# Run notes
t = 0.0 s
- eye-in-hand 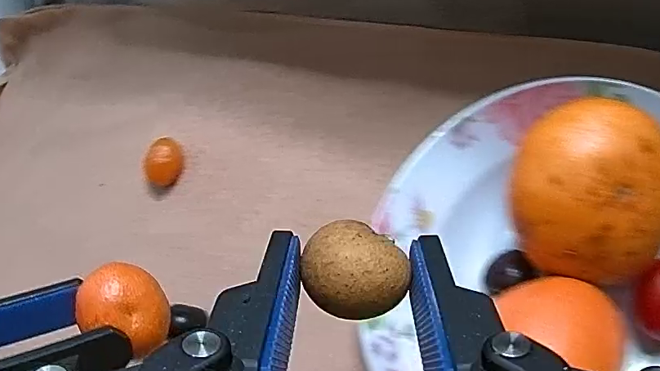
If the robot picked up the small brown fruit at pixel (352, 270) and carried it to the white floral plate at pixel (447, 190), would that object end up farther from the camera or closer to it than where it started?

farther

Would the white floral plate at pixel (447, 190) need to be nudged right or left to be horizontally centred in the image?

left

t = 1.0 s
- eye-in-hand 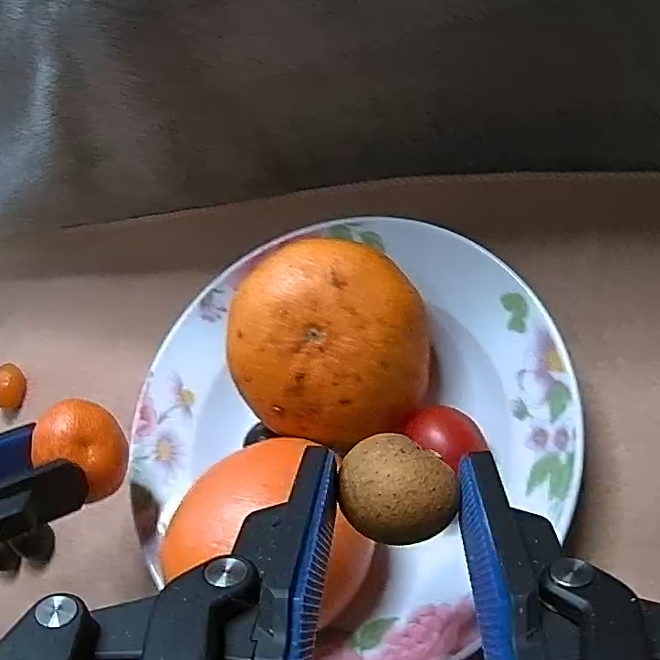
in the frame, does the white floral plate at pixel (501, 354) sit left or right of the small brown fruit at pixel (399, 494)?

right

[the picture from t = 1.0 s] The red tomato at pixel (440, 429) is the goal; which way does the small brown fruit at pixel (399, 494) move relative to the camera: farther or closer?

farther

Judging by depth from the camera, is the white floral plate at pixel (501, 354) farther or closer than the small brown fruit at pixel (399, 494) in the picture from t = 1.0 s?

farther

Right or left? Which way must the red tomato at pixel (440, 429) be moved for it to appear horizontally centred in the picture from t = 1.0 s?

left

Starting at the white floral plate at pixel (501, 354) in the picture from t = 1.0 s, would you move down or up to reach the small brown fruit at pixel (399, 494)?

down

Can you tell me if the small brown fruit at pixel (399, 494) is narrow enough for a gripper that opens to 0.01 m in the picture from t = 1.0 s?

No

